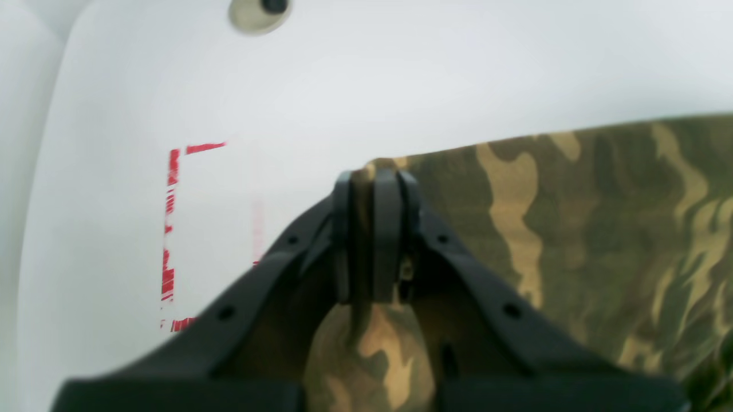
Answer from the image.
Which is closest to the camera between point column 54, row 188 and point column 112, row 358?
point column 112, row 358
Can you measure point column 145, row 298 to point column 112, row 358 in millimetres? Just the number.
47
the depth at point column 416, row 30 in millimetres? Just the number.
270
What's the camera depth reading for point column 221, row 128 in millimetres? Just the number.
278
